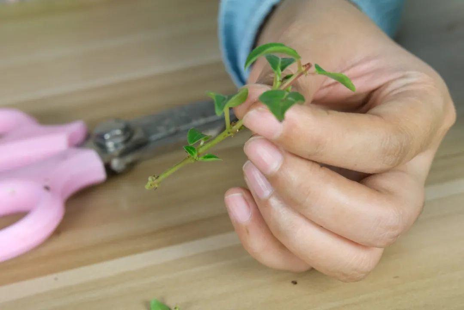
**I need the length of the plant cutting at pixel (267,98). Give it in inches.**
2.5

**Depth reading at the green stem at pixel (220,137)? Give it in inches.**
9.7

**What size is the green stem at pixel (220,137) along its longest edge? Give it in inches.**
2.6

**Estimate how far the green stem at pixel (220,137) lies from the green leaf at pixel (270,51) in the physical scene. Give it in inches.**
1.3

